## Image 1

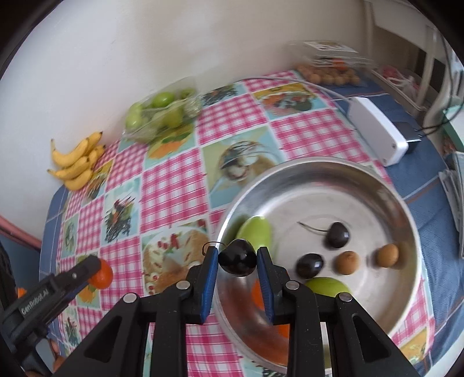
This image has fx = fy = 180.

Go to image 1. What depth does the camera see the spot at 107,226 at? 11.3 in.
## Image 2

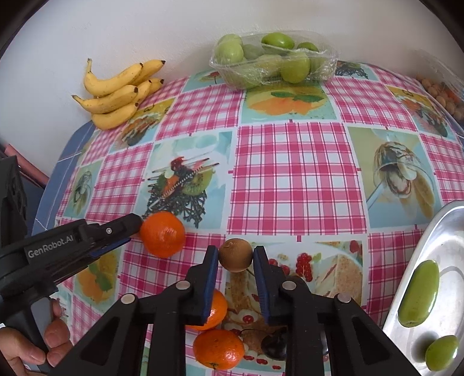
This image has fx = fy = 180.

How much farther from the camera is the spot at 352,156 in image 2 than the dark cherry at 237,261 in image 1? 1.5 in.
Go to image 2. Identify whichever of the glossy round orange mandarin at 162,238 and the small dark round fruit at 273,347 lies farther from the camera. The glossy round orange mandarin.
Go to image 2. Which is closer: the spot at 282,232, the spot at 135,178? The spot at 282,232.
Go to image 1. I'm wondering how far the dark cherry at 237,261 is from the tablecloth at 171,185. 7.9 in.
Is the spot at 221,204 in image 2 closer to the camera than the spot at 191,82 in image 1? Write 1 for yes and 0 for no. 1
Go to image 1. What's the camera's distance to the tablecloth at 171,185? 10.8 in.
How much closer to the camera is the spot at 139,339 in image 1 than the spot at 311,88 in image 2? 6.6 in.
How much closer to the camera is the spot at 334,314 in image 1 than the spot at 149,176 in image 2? 6.2 in.
